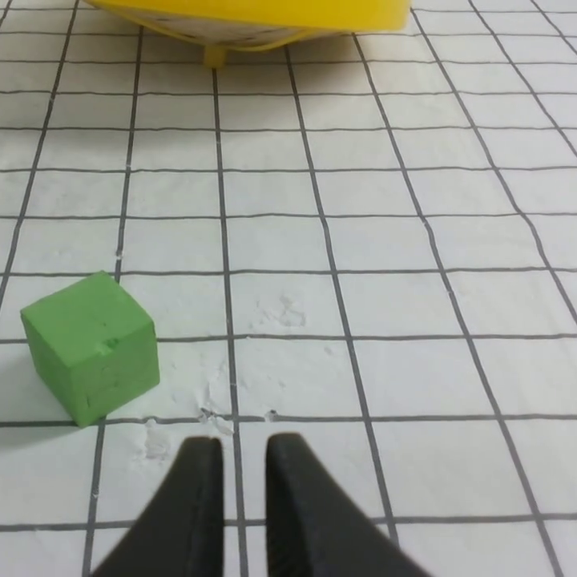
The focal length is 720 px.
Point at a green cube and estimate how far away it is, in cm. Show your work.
Pixel: (88, 325)
Edge pixels: (61, 290), (127, 402)
Size in the image = sqrt((127 - 61)^2 + (402 - 290)^2) = 130 px
True size: about 4.4 cm
Distance = focal length * true size / size in the image = 720 * 4.4 / 130 = 24.4 cm
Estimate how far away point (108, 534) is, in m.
0.218
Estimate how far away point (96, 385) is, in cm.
23.5
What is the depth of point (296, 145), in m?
0.382
